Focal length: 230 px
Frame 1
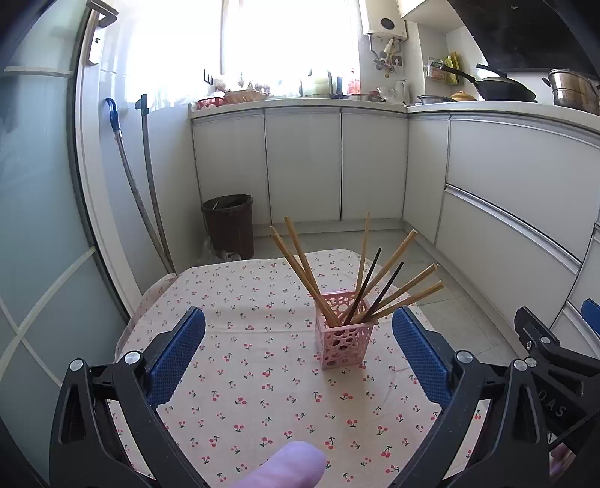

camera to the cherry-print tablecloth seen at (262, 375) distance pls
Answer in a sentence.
Seen from the camera, the cherry-print tablecloth seen at (262, 375) lies at a depth of 31.5 centimeters.

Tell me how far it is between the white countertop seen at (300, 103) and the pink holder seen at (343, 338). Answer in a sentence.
The white countertop seen at (300, 103) and the pink holder seen at (343, 338) sit about 111.2 centimeters from each other.

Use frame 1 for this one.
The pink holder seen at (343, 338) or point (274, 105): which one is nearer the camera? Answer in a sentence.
Weighing the pink holder seen at (343, 338) against point (274, 105) for camera distance, the nearer is the pink holder seen at (343, 338).

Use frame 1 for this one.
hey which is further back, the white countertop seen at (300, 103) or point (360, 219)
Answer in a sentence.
Comparing the white countertop seen at (300, 103) with point (360, 219), the object at greater depth is point (360, 219).

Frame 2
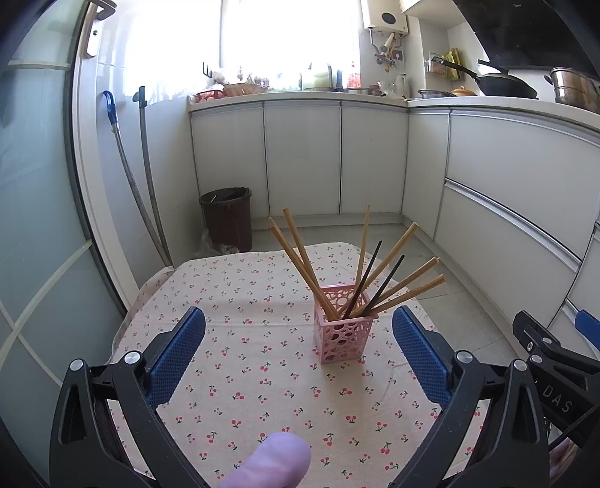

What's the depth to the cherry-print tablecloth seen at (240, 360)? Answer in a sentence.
From the viewpoint of this photo, the cherry-print tablecloth seen at (240, 360) is 32.8 centimeters away.

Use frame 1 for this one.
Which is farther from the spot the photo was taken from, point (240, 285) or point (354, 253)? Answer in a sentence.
Of point (240, 285) and point (354, 253), the more remote from the camera is point (354, 253).

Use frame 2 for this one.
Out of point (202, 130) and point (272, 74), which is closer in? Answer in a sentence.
Weighing point (202, 130) against point (272, 74) for camera distance, the nearer is point (202, 130).

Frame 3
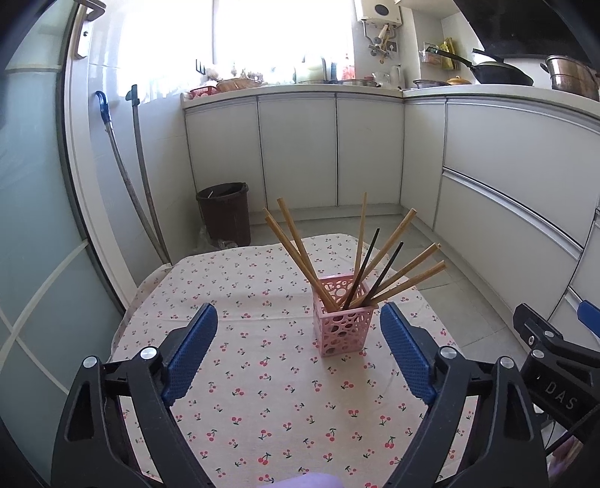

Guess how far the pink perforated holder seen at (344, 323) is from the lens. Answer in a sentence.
The distance from the camera to the pink perforated holder seen at (344, 323) comes out to 28.4 centimeters.

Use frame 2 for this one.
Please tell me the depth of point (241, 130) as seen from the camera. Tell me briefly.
The camera sees point (241, 130) at a depth of 106.3 centimeters.

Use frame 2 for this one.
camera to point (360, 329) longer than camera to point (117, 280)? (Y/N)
N.

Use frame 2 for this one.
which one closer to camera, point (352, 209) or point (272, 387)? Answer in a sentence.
Of point (272, 387) and point (352, 209), the one nearer the lens is point (272, 387).

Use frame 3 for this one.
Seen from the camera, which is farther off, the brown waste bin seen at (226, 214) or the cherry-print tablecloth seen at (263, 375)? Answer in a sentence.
Between the brown waste bin seen at (226, 214) and the cherry-print tablecloth seen at (263, 375), the one lying at greater depth is the brown waste bin.

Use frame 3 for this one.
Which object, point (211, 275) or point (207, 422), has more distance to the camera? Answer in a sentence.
Of point (211, 275) and point (207, 422), the camera is farther from point (211, 275).

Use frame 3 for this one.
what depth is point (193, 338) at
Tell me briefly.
From the lens, point (193, 338) is about 8.2 centimeters away.

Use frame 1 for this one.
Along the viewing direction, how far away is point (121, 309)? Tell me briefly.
The camera depth at point (121, 309) is 39.6 centimeters.

